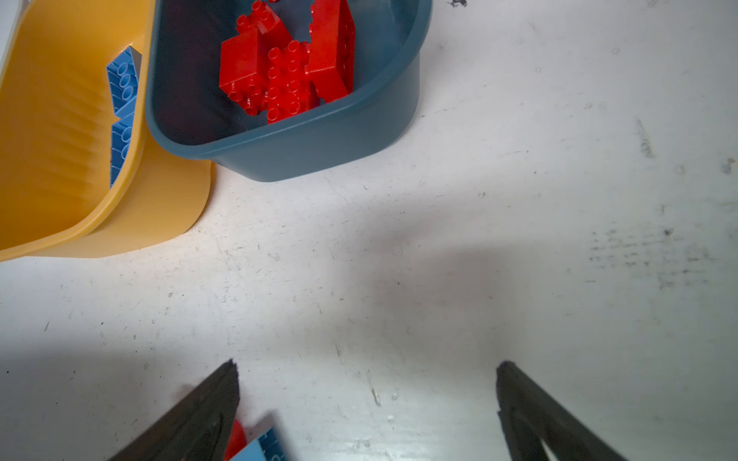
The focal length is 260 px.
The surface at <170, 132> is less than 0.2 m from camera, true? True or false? true
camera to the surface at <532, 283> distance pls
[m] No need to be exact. 0.13 m
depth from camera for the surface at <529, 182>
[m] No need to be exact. 0.15 m
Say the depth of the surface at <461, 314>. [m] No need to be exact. 0.14 m
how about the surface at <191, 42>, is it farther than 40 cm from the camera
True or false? false
